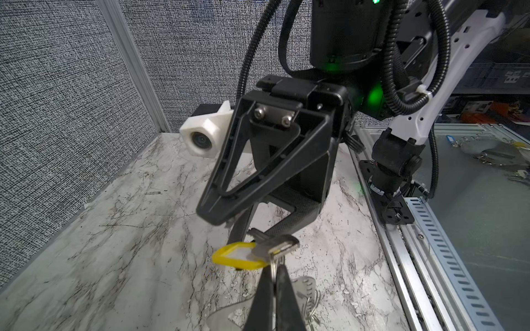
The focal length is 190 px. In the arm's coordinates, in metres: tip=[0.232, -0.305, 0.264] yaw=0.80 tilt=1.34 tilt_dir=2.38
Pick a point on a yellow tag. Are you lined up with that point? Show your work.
Yellow tag: at (234, 255)
Spot straight below the gripper: below the picture
Offset right in the picture ≈ -0.021 m
Offset up in the picture ≈ 0.013 m
Picture right, in the arm's axes = (cos(yaw), sin(yaw)) = (cos(0.80), sin(0.80)) = (0.697, 0.717)
Picture up, in the arm's axes = (-sin(yaw), cos(yaw)) = (-0.717, 0.697)
Move = offset right × picture right + offset up × picture up = -0.021 × (0.697, 0.717) + 0.013 × (-0.717, 0.697) = (-0.024, -0.006) m
New position = tip + move = (0.232, -0.305) + (-0.024, -0.006) = (0.208, -0.311) m
Length of the move = √((-0.024)² + (-0.006)²) = 0.025 m
Lined up (within 0.02 m)? 0.025 ≥ 0.02, so no
